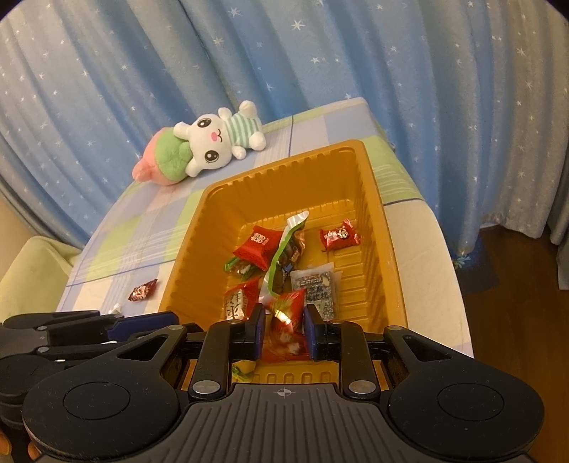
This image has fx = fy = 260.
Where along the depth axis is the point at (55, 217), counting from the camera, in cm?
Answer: 104.8 centimetres
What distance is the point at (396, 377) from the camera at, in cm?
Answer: 6.9 centimetres
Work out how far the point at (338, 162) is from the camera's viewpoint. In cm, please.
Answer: 29.6 centimetres
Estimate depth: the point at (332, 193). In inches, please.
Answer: 12.6 inches
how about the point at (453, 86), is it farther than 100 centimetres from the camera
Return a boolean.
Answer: false
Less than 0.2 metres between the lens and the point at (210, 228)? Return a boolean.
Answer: false
